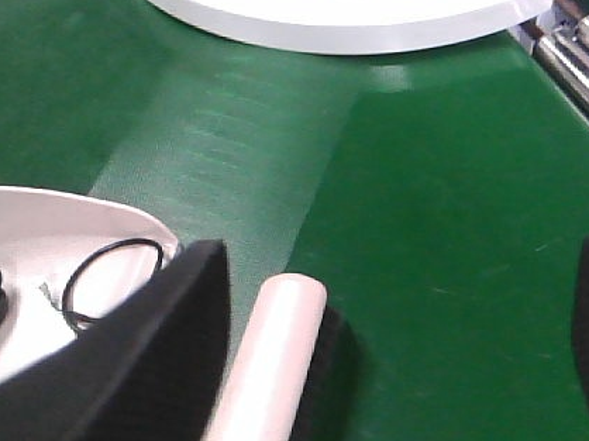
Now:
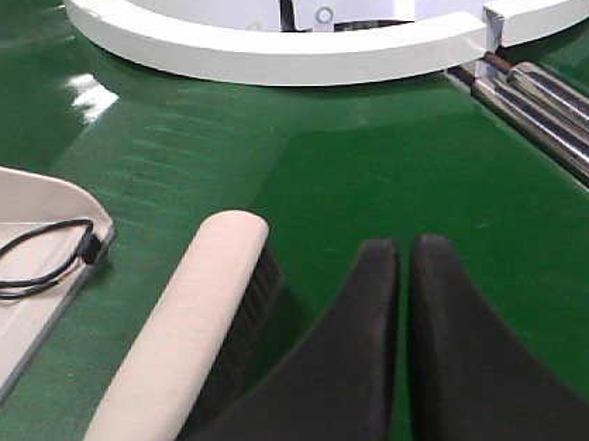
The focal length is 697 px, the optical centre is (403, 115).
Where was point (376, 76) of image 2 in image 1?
[432, 42]
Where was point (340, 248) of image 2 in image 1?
[397, 274]
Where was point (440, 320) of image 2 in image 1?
on the gripper
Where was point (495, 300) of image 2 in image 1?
[552, 348]
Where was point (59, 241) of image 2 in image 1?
[131, 261]
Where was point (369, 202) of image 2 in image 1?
[426, 214]
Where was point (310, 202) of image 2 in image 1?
[366, 213]
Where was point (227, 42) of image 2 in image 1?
[273, 8]
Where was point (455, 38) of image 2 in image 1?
[518, 0]
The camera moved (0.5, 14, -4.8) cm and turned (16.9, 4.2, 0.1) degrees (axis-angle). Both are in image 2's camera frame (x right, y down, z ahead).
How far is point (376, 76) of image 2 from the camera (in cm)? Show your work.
Match in image 1: (432, 42)
Lens distortion: small
Corrected for the turn = (432, 42) rotated by (-16.9, -4.2, -0.1) degrees = (381, 250)
Parallax in y = 250 − 76 = 174 px
Pixels from centre = 250 − 115 = 135 px
Depth = (focal length × move down − pixels from centre × move ahead) / parallax = (697 × 14 − 135 × (-4.8)) / 174 = (9758 − (-648)) / 174 = 10406 / 174 = 59.8 cm
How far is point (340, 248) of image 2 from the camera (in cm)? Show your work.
Match in image 1: (397, 274)
Lens distortion: small
Corrected for the turn = (397, 274) rotated by (-16.9, -4.2, -0.1) degrees = (342, 515)
Parallax in y = 515 − 248 = 267 px
Pixels from centre = 515 − 115 = 400 px
Depth = (focal length × move down − pixels from centre × move ahead) / parallax = (697 × 14 − 400 × (-4.8)) / 267 = (9758 − (-1920)) / 267 = 11678 / 267 = 43.7 cm
